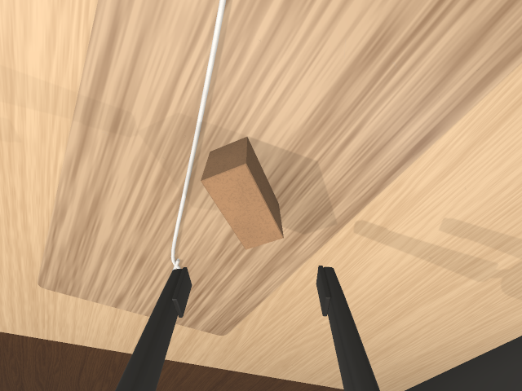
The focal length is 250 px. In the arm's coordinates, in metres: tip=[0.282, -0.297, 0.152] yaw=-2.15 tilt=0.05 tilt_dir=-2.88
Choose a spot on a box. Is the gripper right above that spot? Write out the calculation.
Box: pixel (243, 193)
Going straight down, the gripper lands at: (252, 205)
Offset right in the picture: about -0.007 m
Offset up in the picture: about 0.012 m
Picture right, in the arm's axes = (cos(yaw), sin(yaw)) = (cos(-2.15), sin(-2.15)) = (-0.547, -0.837)
Picture up, in the arm's axes = (-sin(yaw), cos(yaw)) = (0.837, -0.547)
Move = offset right * picture right + offset up * picture up = -0.007 * (-0.547, -0.837) + 0.012 * (0.837, -0.547) = (0.014, -0.001) m
Target = tip + move = (0.282, -0.297) + (0.014, -0.001) = (0.296, -0.298) m
Distance to move = sqrt(0.014^2 + (-0.001)^2) = 0.014 m
Lined up (within 0.02 m)? 0.014 < 0.02, so yes
